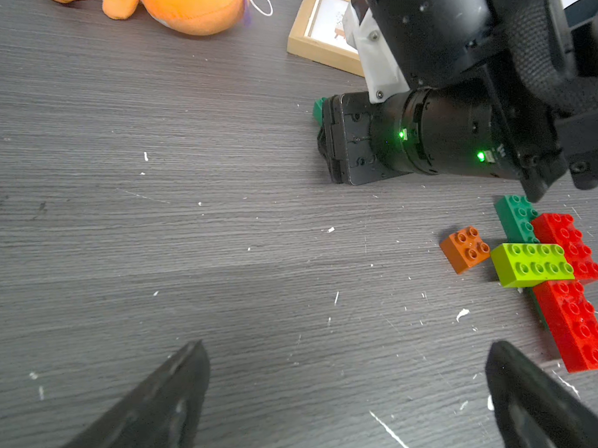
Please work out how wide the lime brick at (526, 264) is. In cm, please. Best guess: 3.5cm.
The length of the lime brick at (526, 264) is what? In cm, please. Roughly 6.8cm at its longest.
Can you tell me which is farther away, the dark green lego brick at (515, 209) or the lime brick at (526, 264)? It's the dark green lego brick.
